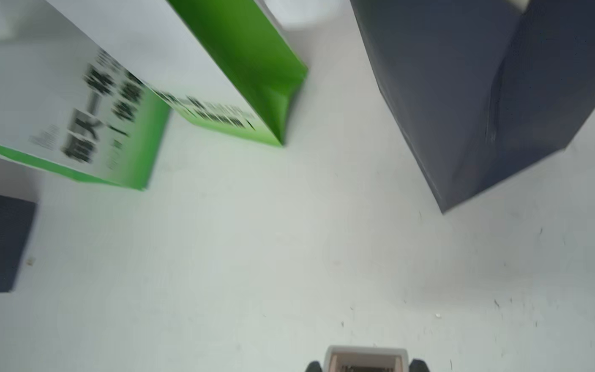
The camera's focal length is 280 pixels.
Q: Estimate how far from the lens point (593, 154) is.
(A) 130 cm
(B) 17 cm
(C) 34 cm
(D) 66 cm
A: (B) 17 cm
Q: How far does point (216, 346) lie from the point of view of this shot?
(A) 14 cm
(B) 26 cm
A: (B) 26 cm
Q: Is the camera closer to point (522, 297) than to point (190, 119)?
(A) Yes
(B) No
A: (A) Yes
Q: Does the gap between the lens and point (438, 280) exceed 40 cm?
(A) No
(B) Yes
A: (A) No
